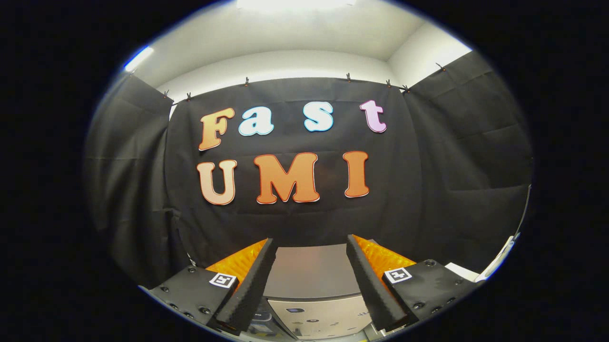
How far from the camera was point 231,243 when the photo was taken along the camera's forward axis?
0.808 m

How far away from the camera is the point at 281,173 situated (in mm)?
836

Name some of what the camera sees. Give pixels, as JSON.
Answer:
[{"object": "pale control panel", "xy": [316, 316]}, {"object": "washing machine", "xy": [311, 273]}]

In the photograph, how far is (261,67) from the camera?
892 millimetres

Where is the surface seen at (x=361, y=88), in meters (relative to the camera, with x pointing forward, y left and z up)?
(0.904, -0.388, 0.719)

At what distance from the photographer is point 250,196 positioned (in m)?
0.823

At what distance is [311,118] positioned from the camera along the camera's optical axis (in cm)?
86.3

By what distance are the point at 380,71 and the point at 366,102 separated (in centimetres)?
59.3

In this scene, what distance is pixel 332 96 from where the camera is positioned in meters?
0.886

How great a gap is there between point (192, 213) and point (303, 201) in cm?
78.7

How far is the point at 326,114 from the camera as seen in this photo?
87.0cm

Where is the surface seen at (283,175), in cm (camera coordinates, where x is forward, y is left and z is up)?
(83.6, 14.0, -0.6)

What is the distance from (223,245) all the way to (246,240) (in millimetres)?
204

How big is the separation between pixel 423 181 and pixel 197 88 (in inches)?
81.27

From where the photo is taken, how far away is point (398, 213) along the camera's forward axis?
2.884 ft
